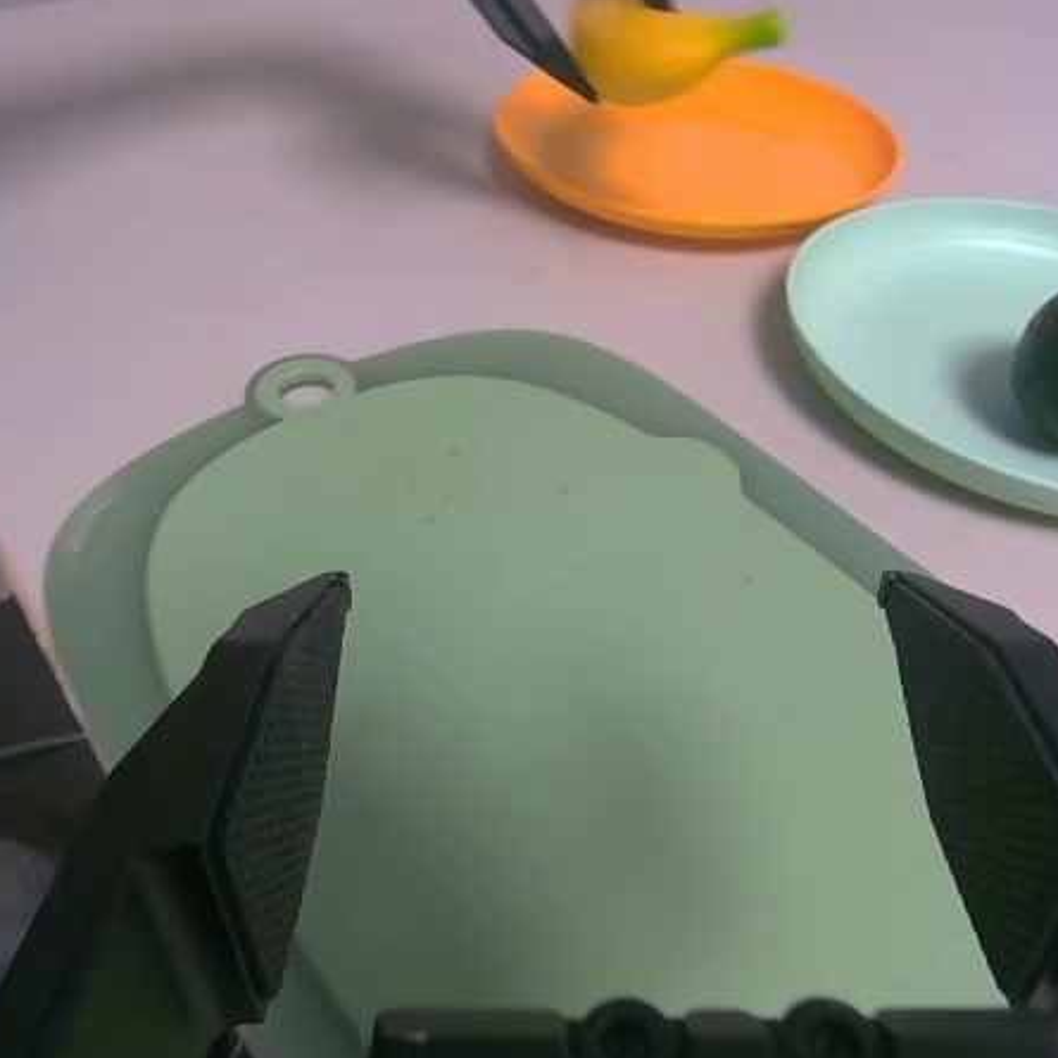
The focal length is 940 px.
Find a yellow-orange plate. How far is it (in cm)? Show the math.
Position in the image: (764, 153)
Edges: (505, 150), (899, 150)
Span in the image = 899 - 505 = 394 px
Actual span ≈ 19.1 cm
Depth = focal length · actual span / span in the image = 940 · 19.1 / 394 = 45.6 cm
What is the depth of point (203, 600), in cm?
25.8
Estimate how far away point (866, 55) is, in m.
0.58
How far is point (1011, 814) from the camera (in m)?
0.09
